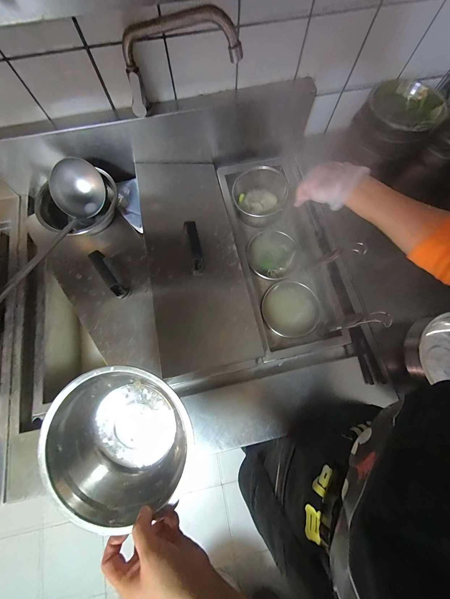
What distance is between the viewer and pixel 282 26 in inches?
17.64

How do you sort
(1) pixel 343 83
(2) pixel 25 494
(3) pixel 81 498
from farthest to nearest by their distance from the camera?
1. (1) pixel 343 83
2. (2) pixel 25 494
3. (3) pixel 81 498

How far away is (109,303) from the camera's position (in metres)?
0.524

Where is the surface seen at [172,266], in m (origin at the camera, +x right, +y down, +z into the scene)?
(-0.128, -0.080, 0.534)

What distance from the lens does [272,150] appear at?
651 millimetres

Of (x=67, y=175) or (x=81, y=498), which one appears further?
(x=67, y=175)

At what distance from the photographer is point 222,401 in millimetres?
482

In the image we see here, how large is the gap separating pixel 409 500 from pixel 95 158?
847 millimetres

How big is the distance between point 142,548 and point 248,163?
81.5cm

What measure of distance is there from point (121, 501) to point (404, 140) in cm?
97.0

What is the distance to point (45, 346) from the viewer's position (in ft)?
1.758

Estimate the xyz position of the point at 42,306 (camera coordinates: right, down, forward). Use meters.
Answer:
(-0.466, 0.018, 0.563)

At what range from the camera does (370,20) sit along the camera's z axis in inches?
18.09

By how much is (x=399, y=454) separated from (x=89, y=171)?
0.761 metres

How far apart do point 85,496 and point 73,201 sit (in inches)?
24.09

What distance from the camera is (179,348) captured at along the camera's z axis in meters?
0.486

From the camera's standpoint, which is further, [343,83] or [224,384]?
[343,83]

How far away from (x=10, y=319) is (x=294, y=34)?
90.8cm

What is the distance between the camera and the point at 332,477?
0.309 m

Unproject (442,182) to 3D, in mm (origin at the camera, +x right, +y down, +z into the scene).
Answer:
(674, -364, 683)

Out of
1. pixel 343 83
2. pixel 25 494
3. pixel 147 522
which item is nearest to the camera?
pixel 147 522

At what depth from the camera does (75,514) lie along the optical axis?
0.274 metres
